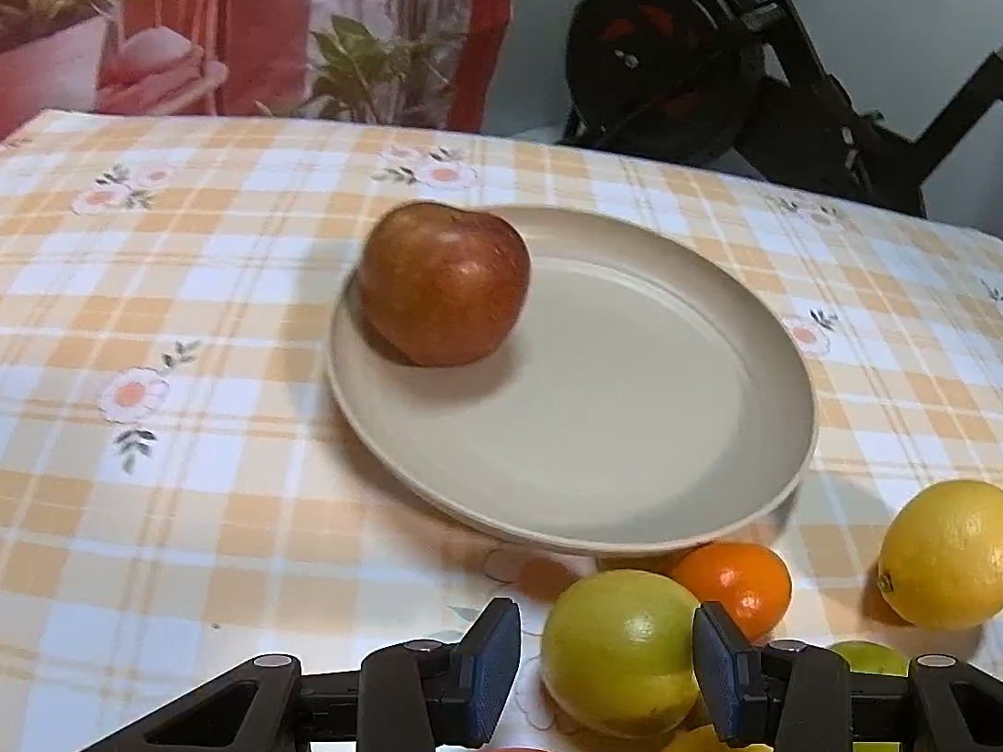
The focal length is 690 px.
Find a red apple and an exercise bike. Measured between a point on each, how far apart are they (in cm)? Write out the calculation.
Red apple: pixel (441, 274), depth: about 22.6 cm
Exercise bike: pixel (670, 77), depth: about 122.4 cm
Difference across the image: about 72.2 cm
Depth difference = 122.4 - 22.6 = 99.8 cm
Total distance = sqrt(difference across the image^2 + depth difference^2) = sqrt(72.2^2 + 99.8^2) = 123.2 cm
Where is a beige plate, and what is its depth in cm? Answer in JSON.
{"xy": [644, 410], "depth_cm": 28.0}
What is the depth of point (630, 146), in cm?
140.3
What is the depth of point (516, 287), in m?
0.244
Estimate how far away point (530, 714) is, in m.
0.191
